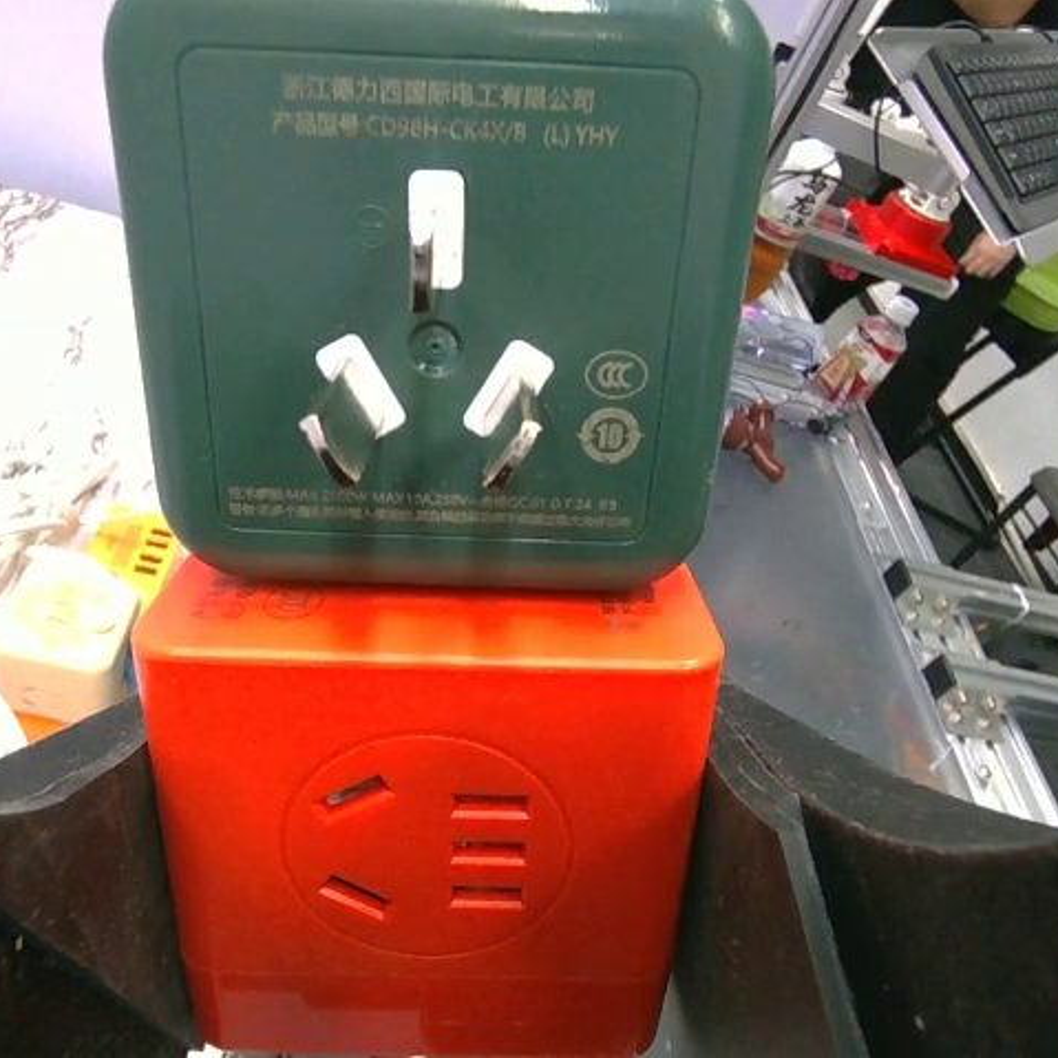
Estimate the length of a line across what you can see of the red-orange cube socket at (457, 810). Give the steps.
Actual size ≈ 5.5 cm
Edges: (160, 804), (692, 816)
Size in the image = √((692 - 160)² + (816 - 804)²) = 532 px
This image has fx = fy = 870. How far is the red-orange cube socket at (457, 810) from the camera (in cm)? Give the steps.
Distance from the camera = focal length · actual size / size in the image = 870 · 5.5 / 532 = 9.0 cm
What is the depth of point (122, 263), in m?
0.757
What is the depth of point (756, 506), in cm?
82.9
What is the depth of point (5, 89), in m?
0.741
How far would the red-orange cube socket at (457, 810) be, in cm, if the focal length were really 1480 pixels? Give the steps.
Distance from the camera = focal length · actual size / size in the image = 1480 · 5.5 / 532 = 15.3 cm
